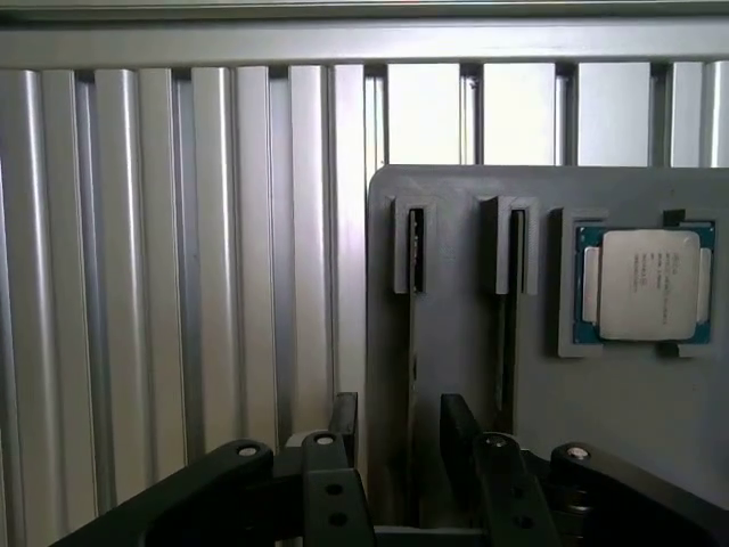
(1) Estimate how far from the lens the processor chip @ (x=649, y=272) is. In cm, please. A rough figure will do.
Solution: 17 centimetres
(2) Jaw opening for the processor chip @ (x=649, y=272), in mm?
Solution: 37 millimetres
